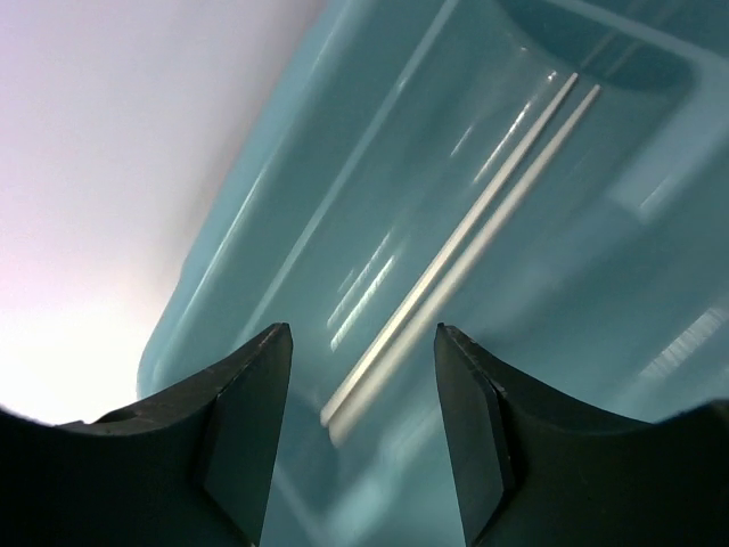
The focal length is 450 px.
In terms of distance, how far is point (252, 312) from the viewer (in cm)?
24.9

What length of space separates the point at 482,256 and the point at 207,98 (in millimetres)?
158

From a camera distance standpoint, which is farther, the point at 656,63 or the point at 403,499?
the point at 403,499

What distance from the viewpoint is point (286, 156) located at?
0.200m

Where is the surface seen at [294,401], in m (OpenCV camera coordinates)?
(-0.040, 0.079, 0.274)

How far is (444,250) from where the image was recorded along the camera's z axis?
0.226 m

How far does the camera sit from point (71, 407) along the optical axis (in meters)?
0.331

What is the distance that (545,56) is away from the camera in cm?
20.0

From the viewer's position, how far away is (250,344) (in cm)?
12.2

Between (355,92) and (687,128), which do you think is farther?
(355,92)

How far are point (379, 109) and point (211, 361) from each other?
16.5 cm

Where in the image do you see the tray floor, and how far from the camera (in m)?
(286, 194), 0.213 m

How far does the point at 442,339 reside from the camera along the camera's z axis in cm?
13.2

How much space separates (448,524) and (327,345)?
11.2cm

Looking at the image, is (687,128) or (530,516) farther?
(687,128)

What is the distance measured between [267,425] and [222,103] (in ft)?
0.585

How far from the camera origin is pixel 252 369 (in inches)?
4.01

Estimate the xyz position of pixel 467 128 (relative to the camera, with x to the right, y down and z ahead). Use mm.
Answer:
(53, -71, 222)
